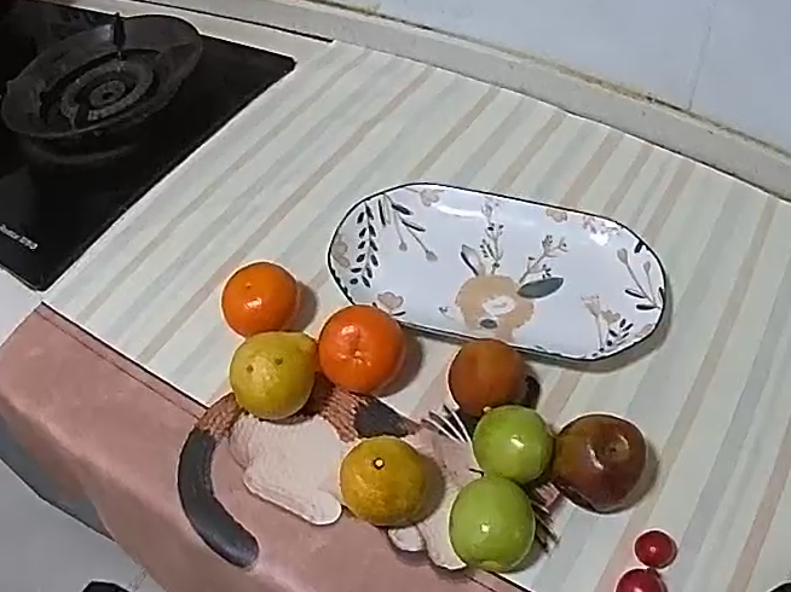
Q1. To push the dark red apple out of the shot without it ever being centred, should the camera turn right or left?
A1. Left.

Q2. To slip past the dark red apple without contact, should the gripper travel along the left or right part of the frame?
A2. Left.

